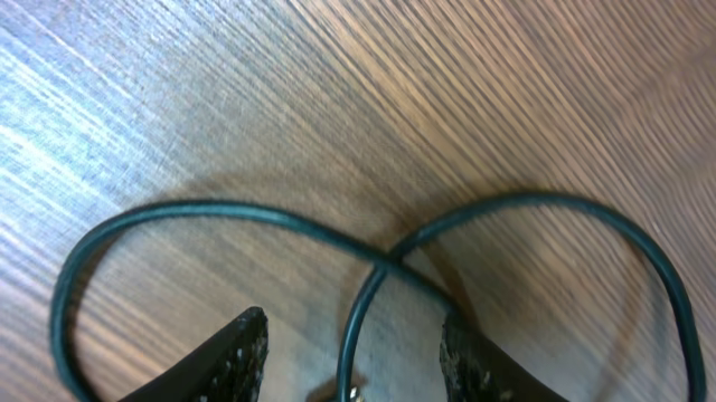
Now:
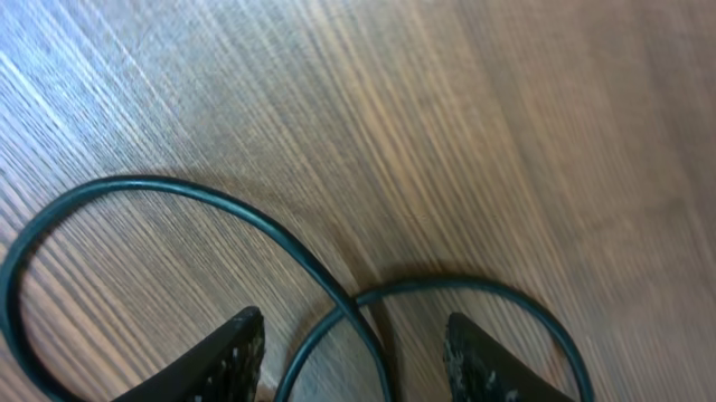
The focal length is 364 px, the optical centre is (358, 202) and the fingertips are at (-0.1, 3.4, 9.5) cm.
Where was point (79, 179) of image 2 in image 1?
[95, 219]
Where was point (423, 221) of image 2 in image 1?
[437, 144]
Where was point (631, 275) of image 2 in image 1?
[688, 137]
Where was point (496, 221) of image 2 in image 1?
[518, 120]
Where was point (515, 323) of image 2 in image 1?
[567, 228]
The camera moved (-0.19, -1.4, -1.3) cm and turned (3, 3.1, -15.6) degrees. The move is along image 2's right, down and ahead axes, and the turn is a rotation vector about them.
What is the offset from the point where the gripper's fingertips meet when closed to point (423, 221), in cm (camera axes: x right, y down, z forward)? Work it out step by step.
Same point in image 1: (437, 144)
Lens distortion: small
Without the rotation = (437, 144) rotated by (-3, -3.1, 15.6) degrees = (426, 184)
Parallax in y = 184 − 221 = -37 px
Pixels from centre = 184 − 202 = -18 px
Depth = (focal length × move down − pixels from centre × move ahead) ÷ parallax = (364 × (-1.4) − (-18) × (-1.3)) ÷ (-37) = (-509.6 − 23.4) ÷ (-37) = -533 ÷ (-37) = 14.4 cm
Right of the camera = (x − centre x) × depth ÷ focal length = (423 − 358) × 14.4 ÷ 364 = 2.6 cm
Down from the camera = (y − centre y) × depth ÷ focal length = (221 − 202) × 14.4 ÷ 364 = 0.8 cm
From the fingertips = (right, down, depth) − fingertips = (2.6, 0.8, 14.4) − (-0.1, 3.4, 9.5) = (2.7, -2.6, 4.9) cm
Would the fingertips close on that exact spot? no
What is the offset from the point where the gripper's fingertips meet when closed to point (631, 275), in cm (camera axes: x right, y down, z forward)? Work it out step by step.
Same point in image 1: (688, 137)
Lens distortion: small
Without the rotation = (688, 137) rotated by (-3, -3.1, 15.6) degrees = (656, 243)
Parallax in y = 243 − 275 = -32 px
Pixels from centre = 243 − 202 = 41 px
Depth = (focal length × move down − pixels from centre × move ahead) ÷ parallax = (364 × (-1.4) − 41 × (-1.3)) ÷ (-32) = (-509.6 − (-53.3)) ÷ (-32) = -456.3 ÷ (-32) = 14.3 cm
Right of the camera ≈ 10.9 cm
Down from the camera ≈ 2.9 cm
From the fingertips = (right, down, depth) − fingertips = (10.9, 2.9, 14.3) − (-0.1, 3.4, 9.5) = (11.0, -0.5, 4.8) cm
Would the fingertips close on that exact spot? no
